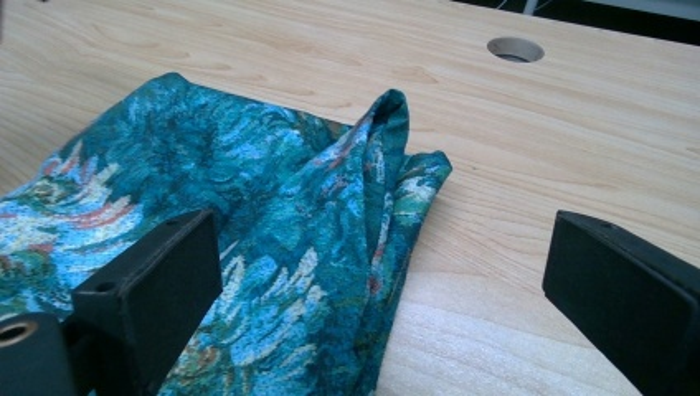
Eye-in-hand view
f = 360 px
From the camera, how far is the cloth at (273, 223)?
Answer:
approx. 0.161m
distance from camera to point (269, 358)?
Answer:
approx. 0.120m
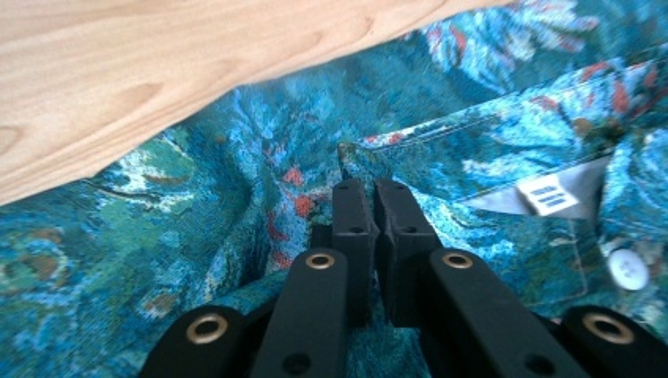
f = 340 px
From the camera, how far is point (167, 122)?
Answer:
approx. 0.136m
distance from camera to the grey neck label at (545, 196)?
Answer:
approx. 0.104m
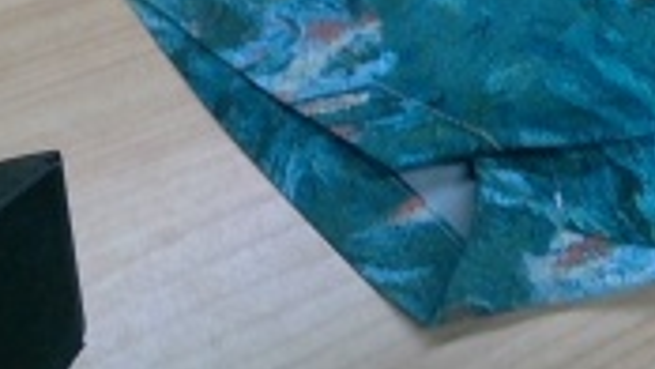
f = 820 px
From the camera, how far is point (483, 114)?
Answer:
approx. 0.188m
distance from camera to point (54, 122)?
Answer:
approx. 0.205m
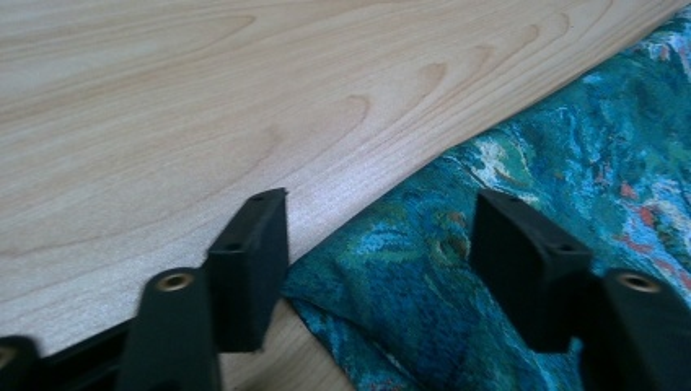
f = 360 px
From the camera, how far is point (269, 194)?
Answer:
approx. 0.093m
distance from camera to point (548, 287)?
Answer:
approx. 0.066m
